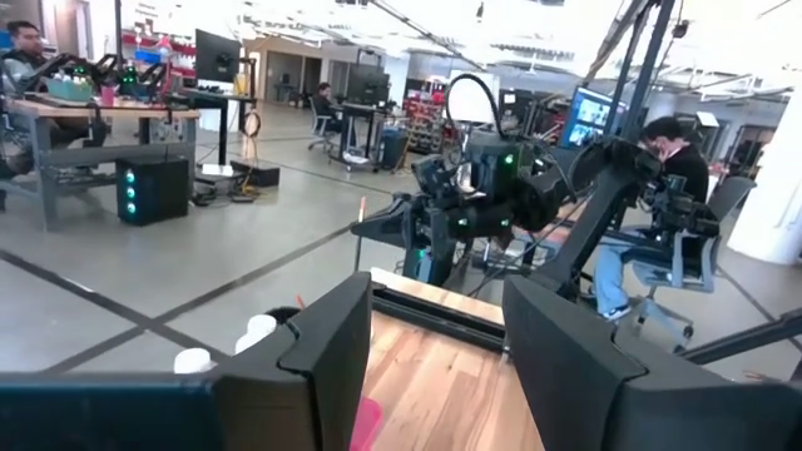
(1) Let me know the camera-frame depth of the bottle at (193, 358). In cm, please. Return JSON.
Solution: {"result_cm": 35.3}
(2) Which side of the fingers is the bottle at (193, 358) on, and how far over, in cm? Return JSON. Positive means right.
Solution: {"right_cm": -19.5}
